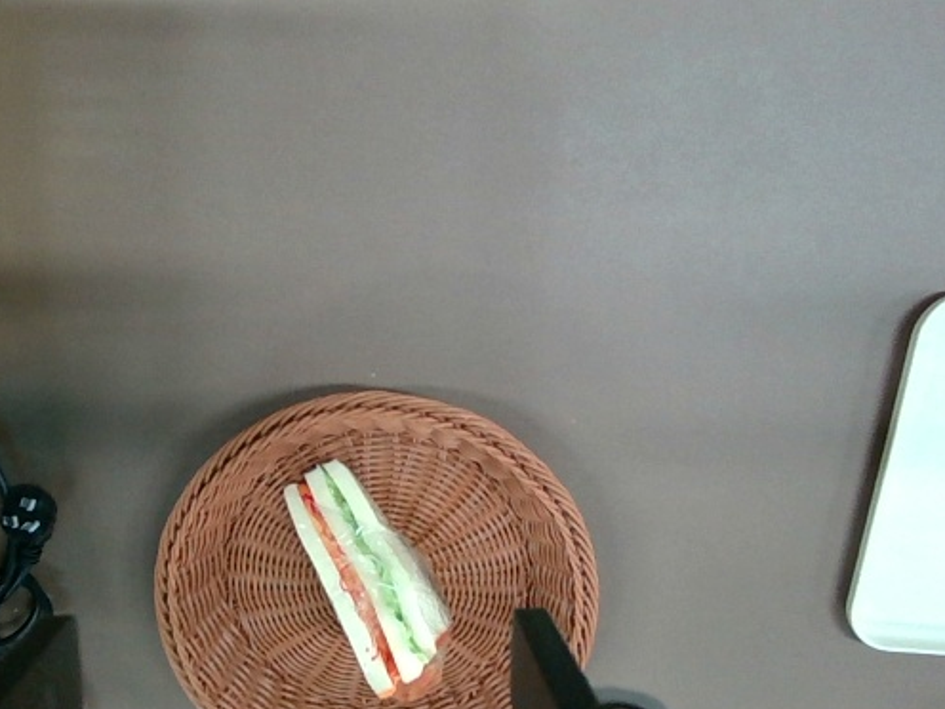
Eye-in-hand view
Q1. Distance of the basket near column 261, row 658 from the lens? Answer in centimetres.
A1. 54.6cm, roughly.

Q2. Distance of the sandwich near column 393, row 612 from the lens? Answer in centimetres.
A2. 42.7cm, roughly.

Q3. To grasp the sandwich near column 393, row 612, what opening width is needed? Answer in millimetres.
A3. It's about 59mm across.

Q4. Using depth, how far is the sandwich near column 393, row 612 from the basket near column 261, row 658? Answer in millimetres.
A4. Somewhere around 170mm.

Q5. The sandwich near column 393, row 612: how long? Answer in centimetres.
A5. It comes to about 15.2cm.

